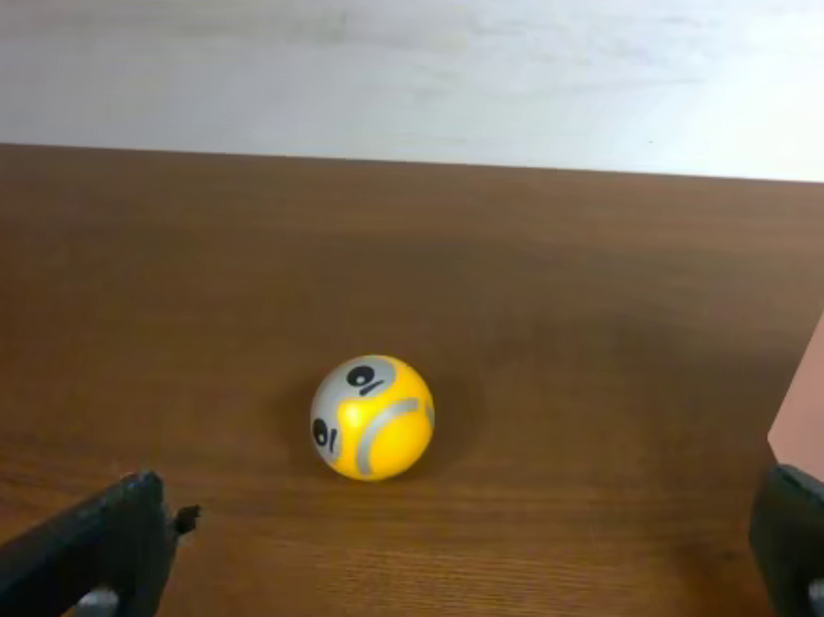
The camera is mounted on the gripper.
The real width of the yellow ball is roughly 5.7 centimeters.
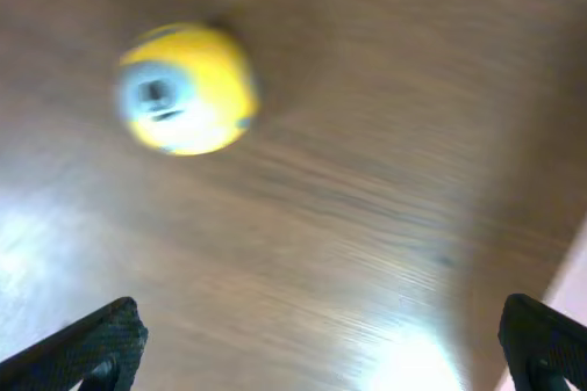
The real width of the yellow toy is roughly 5.8 centimeters.
